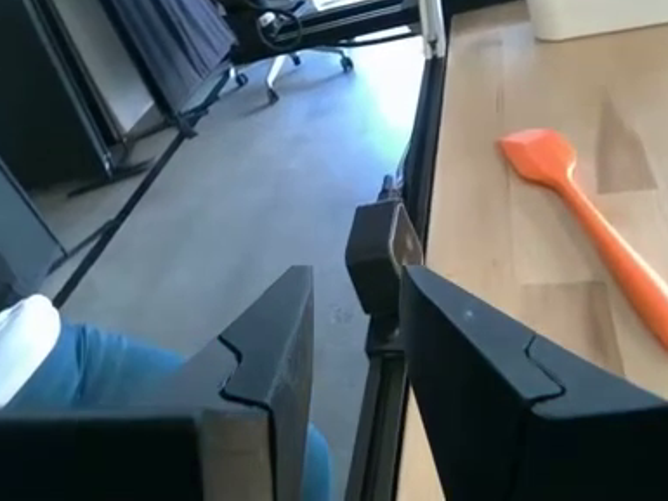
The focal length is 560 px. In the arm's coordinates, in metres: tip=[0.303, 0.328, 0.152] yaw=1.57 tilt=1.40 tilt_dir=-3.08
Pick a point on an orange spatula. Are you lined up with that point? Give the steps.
Orange spatula: pixel (537, 148)
Where the gripper would land, going straight down: below the image
Gap right in the image: about 0.097 m
Gap up in the image: about 0.254 m
Image right, in the arm's axes = (cos(yaw), sin(yaw)) = (cos(1.57), sin(1.57)) = (0.001, 1.000)
Image up, in the arm's axes = (-sin(yaw), cos(yaw)) = (-1.000, 0.001)
Move = gap right * image right + gap up * image up = 0.097 * (0.001, 1.000) + 0.254 * (-1.000, 0.001) = (-0.254, 0.097) m
Target = tip + move = (0.303, 0.328) + (-0.254, 0.097) = (0.049, 0.425) m
Distance to move = sqrt((-0.254)^2 + 0.097^2) = 0.272 m
Lined up (within 0.02 m)? 0.272 >= 0.02, so no
